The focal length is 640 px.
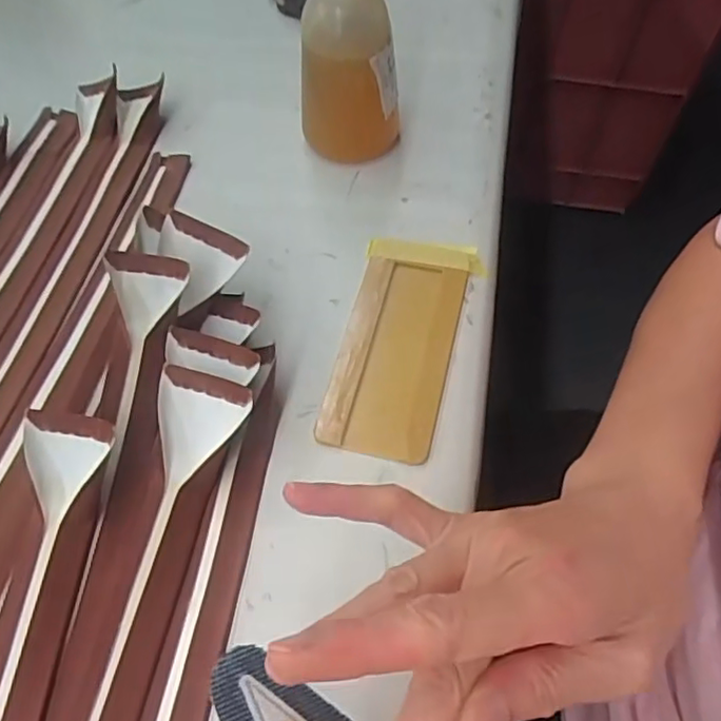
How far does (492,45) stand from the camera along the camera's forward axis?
1.745 feet

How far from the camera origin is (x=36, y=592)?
27.8cm

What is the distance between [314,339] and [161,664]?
0.578ft

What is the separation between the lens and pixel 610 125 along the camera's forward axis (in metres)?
1.289

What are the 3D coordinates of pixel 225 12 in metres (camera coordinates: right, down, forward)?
(-0.112, -0.289, 0.533)

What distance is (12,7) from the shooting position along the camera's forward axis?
0.585 m

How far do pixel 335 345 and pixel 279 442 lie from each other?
6.5cm

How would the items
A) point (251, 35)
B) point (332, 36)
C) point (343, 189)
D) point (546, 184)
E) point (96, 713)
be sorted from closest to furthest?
point (96, 713)
point (332, 36)
point (343, 189)
point (251, 35)
point (546, 184)

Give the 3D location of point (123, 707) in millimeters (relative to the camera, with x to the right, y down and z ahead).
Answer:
(-97, 142, 263)

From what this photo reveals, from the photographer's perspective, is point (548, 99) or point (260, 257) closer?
point (260, 257)

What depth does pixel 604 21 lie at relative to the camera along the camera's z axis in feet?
3.636

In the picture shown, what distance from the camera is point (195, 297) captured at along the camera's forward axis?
0.346m

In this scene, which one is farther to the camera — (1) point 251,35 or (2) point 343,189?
(1) point 251,35

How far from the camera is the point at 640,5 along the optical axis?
1.113 m

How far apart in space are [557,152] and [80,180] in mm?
1097

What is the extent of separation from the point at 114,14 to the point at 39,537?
0.471 meters

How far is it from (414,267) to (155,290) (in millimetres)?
150

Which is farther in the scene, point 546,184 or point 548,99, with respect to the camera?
point 546,184

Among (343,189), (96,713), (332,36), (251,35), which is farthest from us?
(251,35)

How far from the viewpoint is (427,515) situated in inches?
9.71

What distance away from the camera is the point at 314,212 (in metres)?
0.416

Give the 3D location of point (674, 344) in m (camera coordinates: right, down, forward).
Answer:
(0.168, -0.009, 0.344)

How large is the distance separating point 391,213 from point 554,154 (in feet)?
3.391
